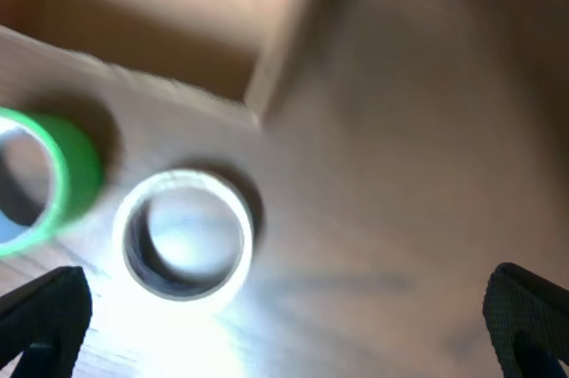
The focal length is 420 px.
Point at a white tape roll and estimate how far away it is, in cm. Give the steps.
Pixel: (173, 293)
Opposite edges: (114, 231), (252, 244)
Size in the image = √((252 - 114)² + (244 - 231)²) = 139 px
Real size ≈ 9.8 cm
Depth = focal length · real size / size in the image = 420 · 9.8 / 139 = 29.6 cm
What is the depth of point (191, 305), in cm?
29.1
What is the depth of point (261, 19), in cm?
29.3
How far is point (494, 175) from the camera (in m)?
0.292
